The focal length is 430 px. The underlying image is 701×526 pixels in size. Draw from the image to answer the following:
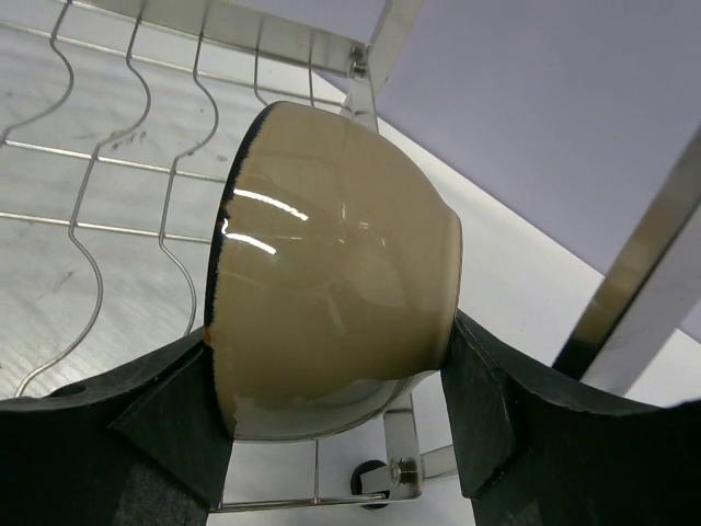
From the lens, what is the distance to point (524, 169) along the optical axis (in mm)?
364

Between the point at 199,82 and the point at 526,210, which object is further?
the point at 526,210

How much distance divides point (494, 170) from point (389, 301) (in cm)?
30.8

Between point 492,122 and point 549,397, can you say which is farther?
point 492,122

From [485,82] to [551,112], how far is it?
0.179 feet

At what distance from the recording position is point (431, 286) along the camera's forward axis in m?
0.112

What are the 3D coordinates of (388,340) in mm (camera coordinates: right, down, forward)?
(7, 20, 106)

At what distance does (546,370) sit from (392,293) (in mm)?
38

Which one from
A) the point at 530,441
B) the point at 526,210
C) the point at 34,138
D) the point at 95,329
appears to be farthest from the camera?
the point at 526,210

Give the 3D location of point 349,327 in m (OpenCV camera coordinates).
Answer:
(-0.002, 0.015, 0.101)

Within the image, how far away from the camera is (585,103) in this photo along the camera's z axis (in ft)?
1.015

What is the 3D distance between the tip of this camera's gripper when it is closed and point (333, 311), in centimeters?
5.0

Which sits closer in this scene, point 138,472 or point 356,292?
point 138,472

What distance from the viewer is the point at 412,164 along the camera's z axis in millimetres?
127

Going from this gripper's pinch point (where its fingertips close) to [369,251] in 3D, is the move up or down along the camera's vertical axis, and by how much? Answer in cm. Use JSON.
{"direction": "up", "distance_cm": 2.1}

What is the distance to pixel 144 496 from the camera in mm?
76

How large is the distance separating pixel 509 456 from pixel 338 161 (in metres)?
0.076

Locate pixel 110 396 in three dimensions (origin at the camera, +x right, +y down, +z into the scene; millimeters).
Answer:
(-40, 22, 69)

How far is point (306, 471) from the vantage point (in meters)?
0.223

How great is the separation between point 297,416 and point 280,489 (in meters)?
0.134

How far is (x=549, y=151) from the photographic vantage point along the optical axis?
34.5 cm

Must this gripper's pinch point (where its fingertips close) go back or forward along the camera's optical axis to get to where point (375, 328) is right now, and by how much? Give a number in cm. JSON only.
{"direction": "back", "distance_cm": 4.5}

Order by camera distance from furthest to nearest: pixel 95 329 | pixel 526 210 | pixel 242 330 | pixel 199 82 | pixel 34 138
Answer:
pixel 526 210, pixel 199 82, pixel 34 138, pixel 95 329, pixel 242 330

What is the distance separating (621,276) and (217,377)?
0.095m

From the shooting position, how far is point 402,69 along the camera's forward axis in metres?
0.355

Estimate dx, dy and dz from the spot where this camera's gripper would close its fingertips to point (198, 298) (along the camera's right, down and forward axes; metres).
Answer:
(-0.088, 0.003, 0.101)

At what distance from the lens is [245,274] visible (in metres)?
0.094
